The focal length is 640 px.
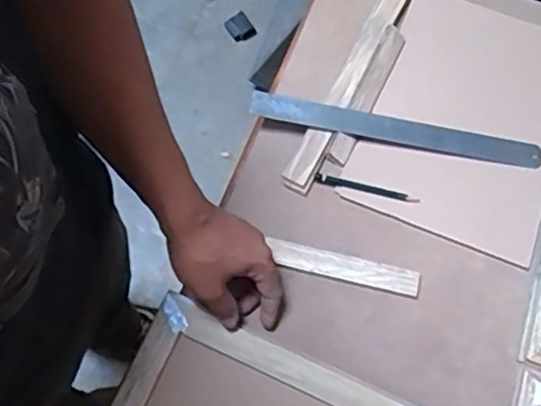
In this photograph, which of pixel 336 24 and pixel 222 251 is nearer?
pixel 222 251

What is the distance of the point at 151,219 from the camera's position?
143.7 cm

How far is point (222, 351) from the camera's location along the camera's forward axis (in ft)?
2.08

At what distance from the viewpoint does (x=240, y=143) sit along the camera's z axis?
4.980 ft

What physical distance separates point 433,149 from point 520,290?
0.17 meters

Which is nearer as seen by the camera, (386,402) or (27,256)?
(27,256)

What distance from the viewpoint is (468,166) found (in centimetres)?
69.9

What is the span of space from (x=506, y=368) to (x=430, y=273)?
0.380ft

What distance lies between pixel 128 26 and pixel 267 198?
309 mm

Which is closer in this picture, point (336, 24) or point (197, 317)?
point (197, 317)

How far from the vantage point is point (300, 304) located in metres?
0.66

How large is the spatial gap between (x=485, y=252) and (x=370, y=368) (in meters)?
0.17

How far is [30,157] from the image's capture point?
0.35m

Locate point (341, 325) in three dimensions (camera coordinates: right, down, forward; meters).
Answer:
(0.072, 0.123, 0.654)

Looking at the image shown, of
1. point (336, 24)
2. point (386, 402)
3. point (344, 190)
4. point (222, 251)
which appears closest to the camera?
point (222, 251)

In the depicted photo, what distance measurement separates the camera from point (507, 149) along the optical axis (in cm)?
70.6

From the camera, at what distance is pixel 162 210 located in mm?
524

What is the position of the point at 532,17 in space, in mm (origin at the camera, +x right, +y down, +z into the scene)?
(326, -230, 776)

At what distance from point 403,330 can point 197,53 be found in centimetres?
114.3

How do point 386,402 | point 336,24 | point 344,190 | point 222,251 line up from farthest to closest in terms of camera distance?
point 336,24 > point 344,190 > point 386,402 > point 222,251

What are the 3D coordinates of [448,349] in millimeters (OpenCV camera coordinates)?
(179, 147, 650)

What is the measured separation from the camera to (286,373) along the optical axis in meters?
0.63

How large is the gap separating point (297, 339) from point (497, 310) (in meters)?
0.21
